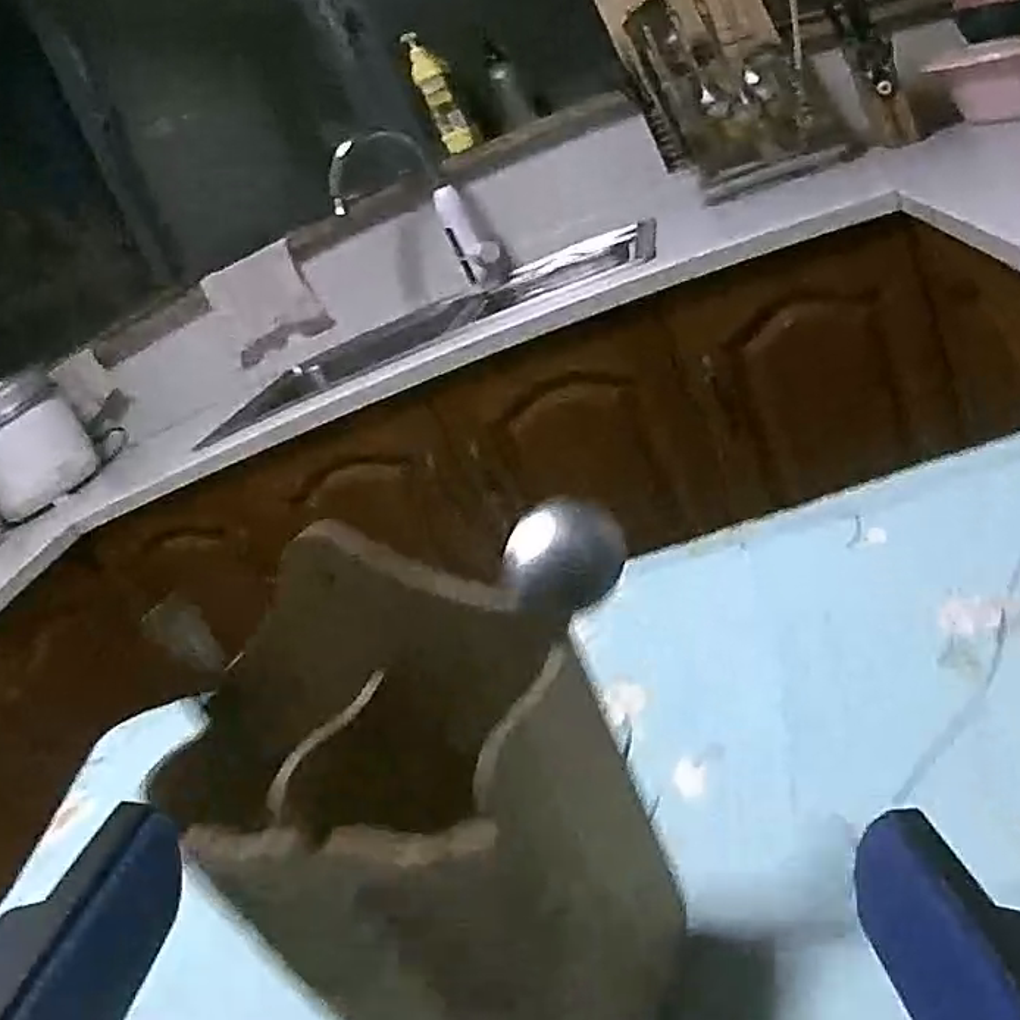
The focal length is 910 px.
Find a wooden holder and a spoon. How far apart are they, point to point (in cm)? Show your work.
Wooden holder: at (432, 848), depth: about 24.0 cm
Spoon: at (563, 554), depth: about 26.8 cm
Offset across the image: about 8.9 cm
Depth offset = 26.8 - 24.0 = 2.8 cm
Distance = sqrt(offset across the image^2 + depth offset^2) = sqrt(8.9^2 + 2.8^2) = 9.3 cm
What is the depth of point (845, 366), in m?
1.175
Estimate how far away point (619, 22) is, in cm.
136.1
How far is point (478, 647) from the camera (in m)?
0.277
